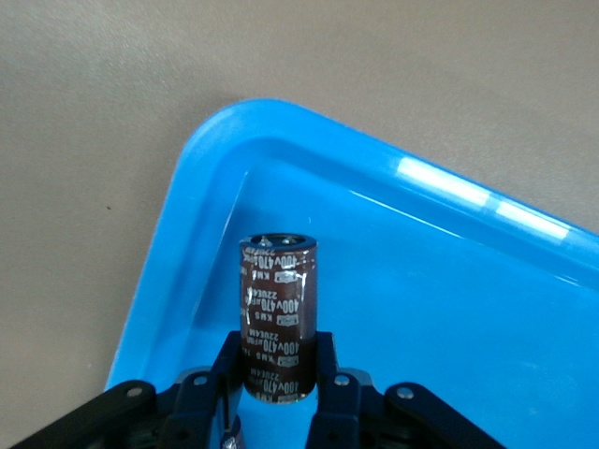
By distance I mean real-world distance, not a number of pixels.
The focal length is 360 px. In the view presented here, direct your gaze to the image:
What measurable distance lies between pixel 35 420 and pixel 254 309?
0.167 metres

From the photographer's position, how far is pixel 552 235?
14.7cm

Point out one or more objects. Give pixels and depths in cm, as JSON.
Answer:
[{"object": "electrolytic capacitor", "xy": [278, 324], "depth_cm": 13.6}]

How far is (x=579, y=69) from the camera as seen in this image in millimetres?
161

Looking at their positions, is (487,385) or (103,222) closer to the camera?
(103,222)

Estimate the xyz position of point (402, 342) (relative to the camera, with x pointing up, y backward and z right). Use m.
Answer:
(-0.060, -0.191, 0.053)

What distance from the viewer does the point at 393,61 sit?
0.523 feet

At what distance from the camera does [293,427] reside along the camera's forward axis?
20.1 cm

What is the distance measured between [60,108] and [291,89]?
10.6 cm

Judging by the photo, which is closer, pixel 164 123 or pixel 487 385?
pixel 164 123

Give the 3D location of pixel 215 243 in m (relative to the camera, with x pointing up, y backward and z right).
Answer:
(-0.007, -0.174, -0.042)

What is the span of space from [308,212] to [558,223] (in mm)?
105

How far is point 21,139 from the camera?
0.167m

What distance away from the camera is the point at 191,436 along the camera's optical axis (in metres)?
0.085

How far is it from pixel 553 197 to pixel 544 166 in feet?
0.053

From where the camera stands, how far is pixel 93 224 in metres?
0.177

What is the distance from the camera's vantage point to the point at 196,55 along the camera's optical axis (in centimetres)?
15.9
